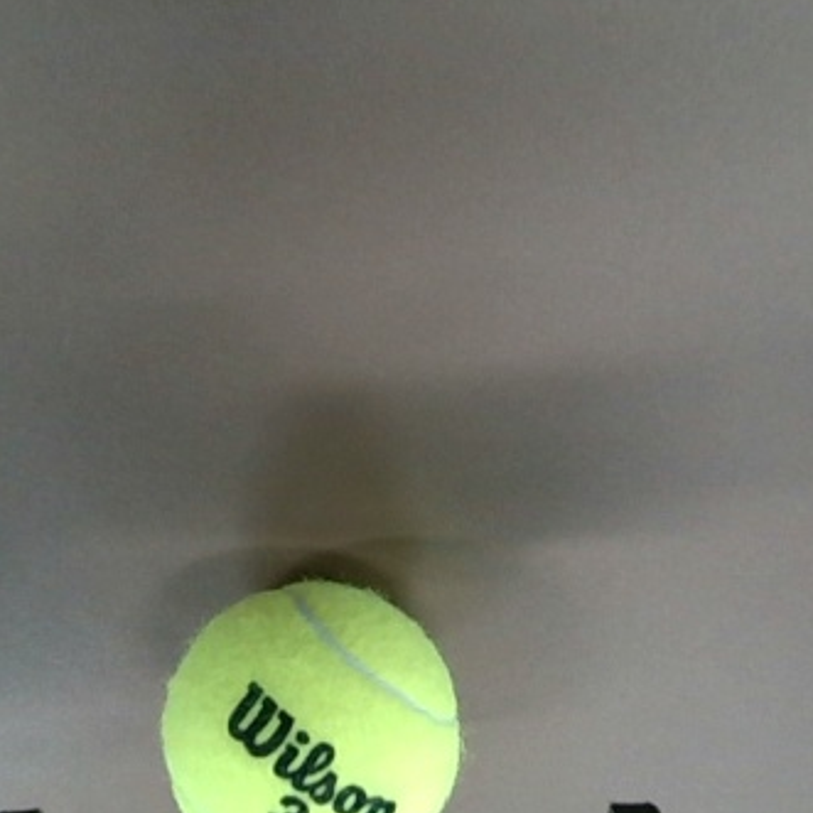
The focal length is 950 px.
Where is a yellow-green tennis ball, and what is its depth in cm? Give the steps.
Pixel: (313, 740)
Opposite edges: (171, 772), (454, 701)
Span in the image = √((454 - 171)² + (772 - 701)²) = 292 px
Physical span ≈ 6.3 cm
Distance from the camera = focal length · physical span / span in the image = 950 · 6.3 / 292 = 20.5 cm
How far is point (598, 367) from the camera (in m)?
0.20
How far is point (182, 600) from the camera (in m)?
0.24
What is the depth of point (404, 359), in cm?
19.8
